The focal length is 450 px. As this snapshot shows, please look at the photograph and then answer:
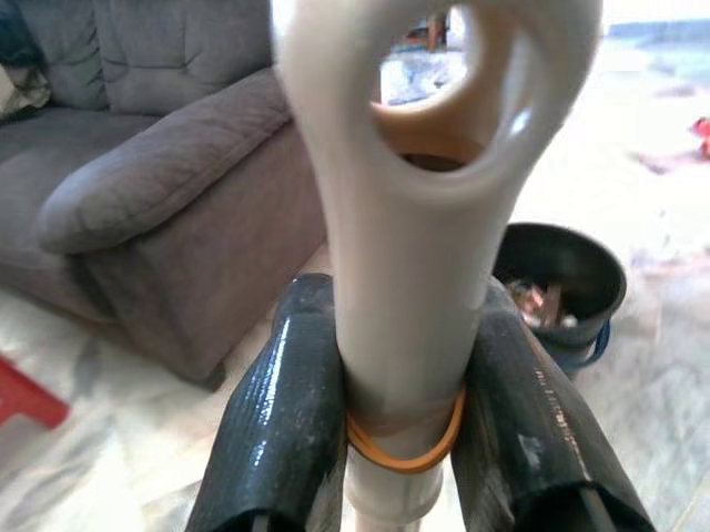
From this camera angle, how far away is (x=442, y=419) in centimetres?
7.0

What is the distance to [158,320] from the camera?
0.828 metres

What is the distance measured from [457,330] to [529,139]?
32 millimetres

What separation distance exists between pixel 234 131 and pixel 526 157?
32.82 inches

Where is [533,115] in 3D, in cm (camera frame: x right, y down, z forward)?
(2.5, -2.1, 6.5)

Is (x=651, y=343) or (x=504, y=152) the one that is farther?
(x=651, y=343)

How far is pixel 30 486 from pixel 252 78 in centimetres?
93.6

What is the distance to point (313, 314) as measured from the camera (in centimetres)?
7.3

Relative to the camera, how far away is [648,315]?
1.002 metres

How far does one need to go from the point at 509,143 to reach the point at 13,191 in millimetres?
1169

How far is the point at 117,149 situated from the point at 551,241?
0.834 metres

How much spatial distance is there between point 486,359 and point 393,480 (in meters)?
0.033

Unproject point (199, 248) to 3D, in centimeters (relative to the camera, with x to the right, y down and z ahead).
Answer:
(-28.7, -2.6, 80.8)

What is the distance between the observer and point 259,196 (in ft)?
2.945

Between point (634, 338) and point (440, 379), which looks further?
point (634, 338)

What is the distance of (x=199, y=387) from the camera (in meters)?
1.013

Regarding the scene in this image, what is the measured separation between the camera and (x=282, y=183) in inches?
37.42

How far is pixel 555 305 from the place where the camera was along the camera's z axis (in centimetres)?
84.6

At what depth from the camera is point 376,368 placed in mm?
63

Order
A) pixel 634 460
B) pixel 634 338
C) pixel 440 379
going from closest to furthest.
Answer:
pixel 440 379 → pixel 634 460 → pixel 634 338

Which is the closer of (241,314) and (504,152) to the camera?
(504,152)

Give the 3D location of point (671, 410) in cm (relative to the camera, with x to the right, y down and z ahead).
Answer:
(58.0, 27.4, 83.3)

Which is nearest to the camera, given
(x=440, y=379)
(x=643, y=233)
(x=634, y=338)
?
(x=440, y=379)
